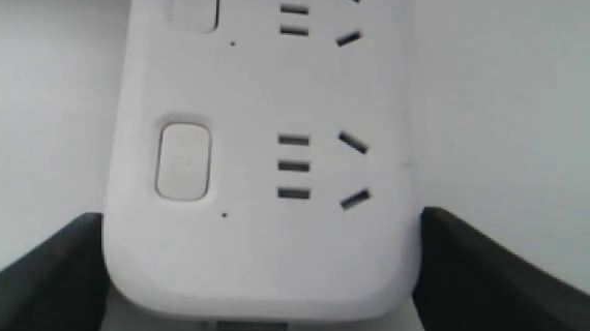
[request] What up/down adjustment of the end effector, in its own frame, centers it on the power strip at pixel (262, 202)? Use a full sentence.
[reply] For the arm to point straight at the power strip at pixel (262, 202), its up/down shift in the gripper's own frame is 18 millimeters up.
